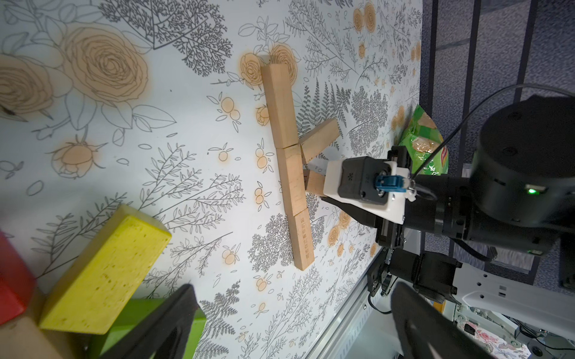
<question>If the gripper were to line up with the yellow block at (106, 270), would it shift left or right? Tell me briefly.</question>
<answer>Confirmed: left.</answer>
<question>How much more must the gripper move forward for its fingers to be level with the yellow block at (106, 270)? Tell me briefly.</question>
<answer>The yellow block at (106, 270) is 0.015 m ahead.</answer>
